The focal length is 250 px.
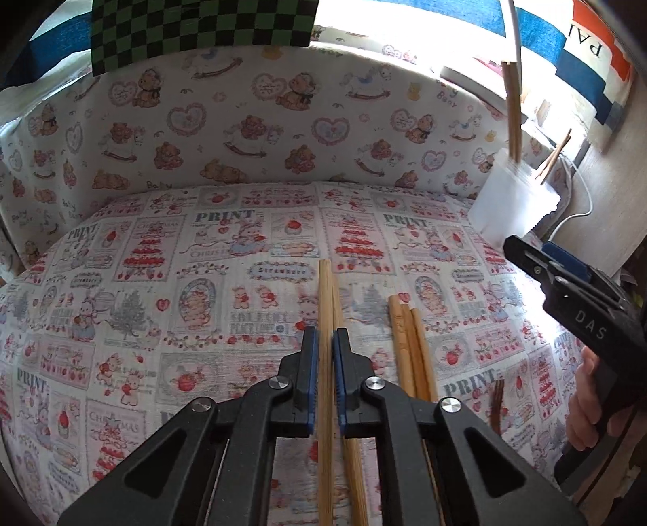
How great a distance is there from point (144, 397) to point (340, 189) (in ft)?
0.80

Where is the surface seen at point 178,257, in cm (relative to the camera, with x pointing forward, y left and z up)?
(16.7, 10.9, 1.0)

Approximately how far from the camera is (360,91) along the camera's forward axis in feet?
0.58

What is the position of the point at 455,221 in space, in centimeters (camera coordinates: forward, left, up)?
(26.1, -15.9, 5.8)

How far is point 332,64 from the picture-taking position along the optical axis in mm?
151

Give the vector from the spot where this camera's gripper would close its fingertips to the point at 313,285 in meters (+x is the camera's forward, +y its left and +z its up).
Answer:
(0.038, 0.006, 0.025)

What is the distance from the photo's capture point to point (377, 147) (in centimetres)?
22.9

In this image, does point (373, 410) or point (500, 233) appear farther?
point (500, 233)

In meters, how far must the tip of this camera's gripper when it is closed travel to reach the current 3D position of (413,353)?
0.06

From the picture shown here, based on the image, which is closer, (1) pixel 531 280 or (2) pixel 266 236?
(2) pixel 266 236

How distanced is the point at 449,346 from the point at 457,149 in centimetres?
22.7

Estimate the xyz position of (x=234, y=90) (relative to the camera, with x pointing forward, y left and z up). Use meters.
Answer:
(0.153, 0.071, 0.145)

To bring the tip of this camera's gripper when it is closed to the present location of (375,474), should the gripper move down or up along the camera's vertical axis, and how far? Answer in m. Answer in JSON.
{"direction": "down", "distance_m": 0.081}

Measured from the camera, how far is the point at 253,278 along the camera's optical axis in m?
0.16

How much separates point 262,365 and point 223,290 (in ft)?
0.18

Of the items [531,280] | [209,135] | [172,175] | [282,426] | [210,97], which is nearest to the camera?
[282,426]

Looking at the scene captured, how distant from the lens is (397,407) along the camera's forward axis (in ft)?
0.21

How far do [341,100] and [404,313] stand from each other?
18.4cm

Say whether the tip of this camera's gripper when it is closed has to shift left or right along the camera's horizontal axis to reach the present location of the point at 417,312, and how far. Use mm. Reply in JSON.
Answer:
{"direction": "right", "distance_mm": 66}

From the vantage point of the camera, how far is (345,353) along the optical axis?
9.6 centimetres

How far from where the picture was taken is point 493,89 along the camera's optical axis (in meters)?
0.18

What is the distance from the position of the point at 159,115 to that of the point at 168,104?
0.042ft

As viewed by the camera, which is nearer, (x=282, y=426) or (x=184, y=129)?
(x=282, y=426)

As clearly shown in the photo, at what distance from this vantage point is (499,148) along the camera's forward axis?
0.24m

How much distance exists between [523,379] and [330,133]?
28.5 centimetres

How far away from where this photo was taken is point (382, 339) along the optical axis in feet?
0.50

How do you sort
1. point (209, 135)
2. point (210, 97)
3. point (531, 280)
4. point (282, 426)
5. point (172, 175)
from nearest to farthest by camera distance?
point (282, 426) < point (210, 97) < point (209, 135) < point (172, 175) < point (531, 280)
